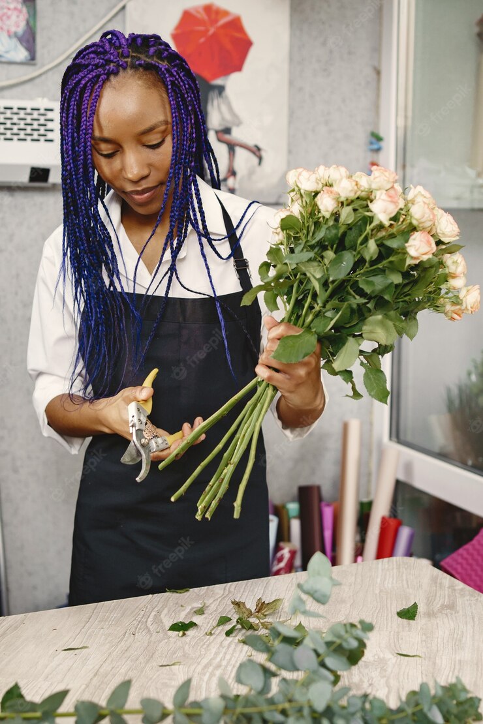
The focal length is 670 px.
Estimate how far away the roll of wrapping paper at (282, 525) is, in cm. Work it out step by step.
Edges: (281, 504), (284, 542)
Real size ≈ 14.3 cm
Size in pixels = √((284 − 281)² + (542 − 504)²) = 38 px
Distance = focal length × real size ÷ size in pixels = 670 × 14.3 ÷ 38 = 252.1 cm
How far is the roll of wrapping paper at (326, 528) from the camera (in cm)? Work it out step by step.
Edges: (328, 503), (328, 560)
Real size ≈ 21.0 cm
Size in pixels = 560 − 503 = 57 px
Distance = focal length × real size ÷ size in pixels = 670 × 21.0 ÷ 57 = 246.8 cm
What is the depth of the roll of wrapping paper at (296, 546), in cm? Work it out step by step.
Edges: (294, 517), (296, 570)
Real size ≈ 19.3 cm
Size in pixels = √((296 − 294)² + (570 − 517)²) = 53 px
Distance = focal length × real size ÷ size in pixels = 670 × 19.3 ÷ 53 = 244.0 cm
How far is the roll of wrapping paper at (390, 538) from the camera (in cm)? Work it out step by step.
Edges: (392, 517), (384, 558)
Real size ≈ 14.6 cm
Size in pixels = √((392 − 384)² + (558 − 517)²) = 42 px
Distance = focal length × real size ÷ size in pixels = 670 × 14.6 ÷ 42 = 232.9 cm
